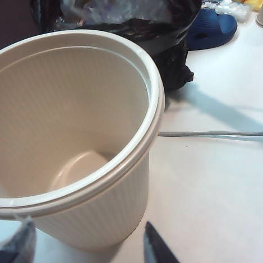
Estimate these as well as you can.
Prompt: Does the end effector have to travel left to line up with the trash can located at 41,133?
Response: yes

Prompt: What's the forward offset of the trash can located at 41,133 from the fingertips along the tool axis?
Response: ~0.299 meters

